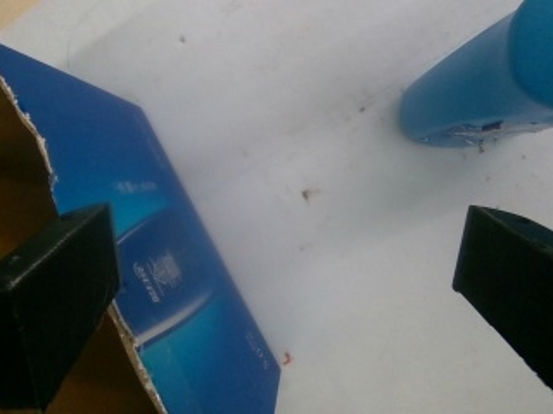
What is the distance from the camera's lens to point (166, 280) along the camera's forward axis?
19.6 cm

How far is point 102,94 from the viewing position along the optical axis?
23.3 centimetres

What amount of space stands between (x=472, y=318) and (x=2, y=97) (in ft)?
1.136

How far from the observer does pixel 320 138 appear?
28.9 centimetres

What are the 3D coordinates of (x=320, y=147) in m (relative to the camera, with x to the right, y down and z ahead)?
(0.033, -0.046, 0.290)

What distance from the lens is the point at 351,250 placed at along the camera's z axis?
11.65 inches

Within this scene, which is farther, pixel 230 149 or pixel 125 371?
pixel 230 149

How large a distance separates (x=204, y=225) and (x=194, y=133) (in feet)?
0.243

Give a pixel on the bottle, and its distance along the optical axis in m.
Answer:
(503, 85), 0.144 m

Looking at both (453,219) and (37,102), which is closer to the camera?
(37,102)

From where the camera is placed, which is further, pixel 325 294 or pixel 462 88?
pixel 325 294

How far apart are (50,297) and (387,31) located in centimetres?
28.5

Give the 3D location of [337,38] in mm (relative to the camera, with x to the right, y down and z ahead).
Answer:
(45, -125, 282)

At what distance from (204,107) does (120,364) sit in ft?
0.655

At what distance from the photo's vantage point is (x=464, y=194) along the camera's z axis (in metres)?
0.286

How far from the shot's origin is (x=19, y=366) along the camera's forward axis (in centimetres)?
5.9

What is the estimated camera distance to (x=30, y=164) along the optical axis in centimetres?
27.2

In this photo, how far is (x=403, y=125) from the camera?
279 mm
